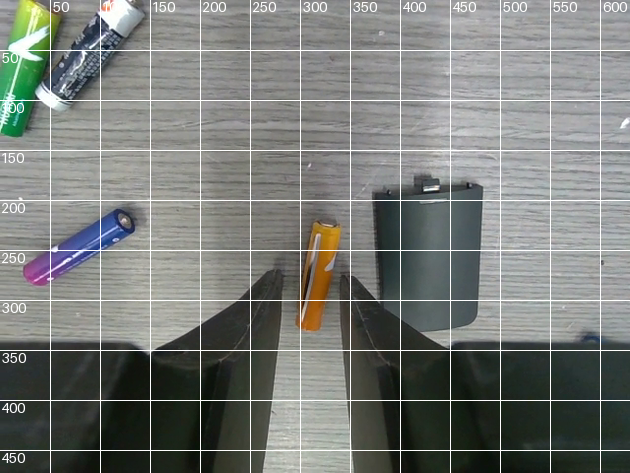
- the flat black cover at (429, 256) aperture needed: 1.5 inches
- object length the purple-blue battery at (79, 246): 1.7 inches
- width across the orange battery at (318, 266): 0.4 inches
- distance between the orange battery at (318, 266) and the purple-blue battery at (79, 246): 3.4 inches
